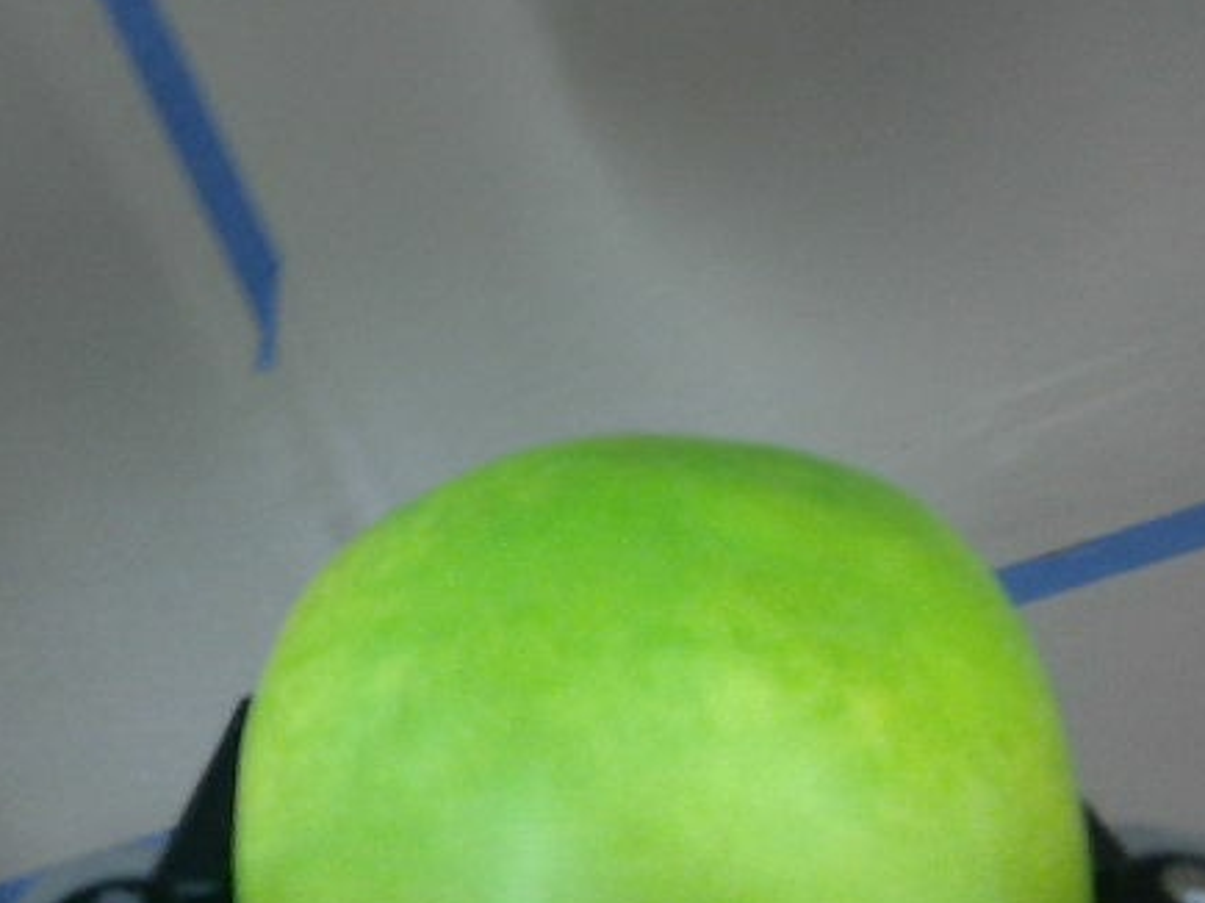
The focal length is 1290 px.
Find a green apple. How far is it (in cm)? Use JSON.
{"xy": [627, 691], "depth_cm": 11.0}
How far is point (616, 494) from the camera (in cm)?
12.5
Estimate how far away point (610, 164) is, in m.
0.231
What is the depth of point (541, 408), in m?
0.249
